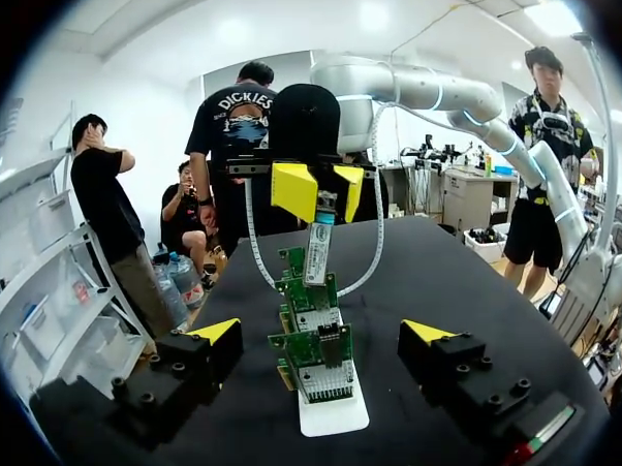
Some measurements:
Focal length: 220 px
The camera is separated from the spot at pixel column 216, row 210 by 36.3 inches.
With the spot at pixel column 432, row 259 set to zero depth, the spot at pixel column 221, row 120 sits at 12.4 inches.
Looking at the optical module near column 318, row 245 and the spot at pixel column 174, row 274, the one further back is the spot at pixel column 174, row 274.
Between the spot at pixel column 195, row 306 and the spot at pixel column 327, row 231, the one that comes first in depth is the spot at pixel column 327, row 231.
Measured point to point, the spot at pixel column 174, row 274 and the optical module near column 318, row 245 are 68.5 inches apart.
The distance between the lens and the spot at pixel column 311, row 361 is 6.5 inches.
